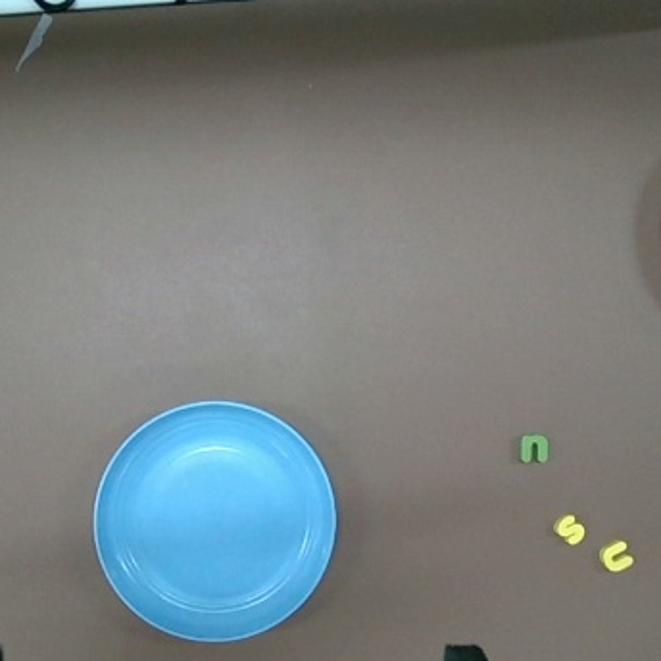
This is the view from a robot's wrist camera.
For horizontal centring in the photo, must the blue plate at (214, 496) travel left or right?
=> Right.
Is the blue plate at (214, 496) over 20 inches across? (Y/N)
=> N.
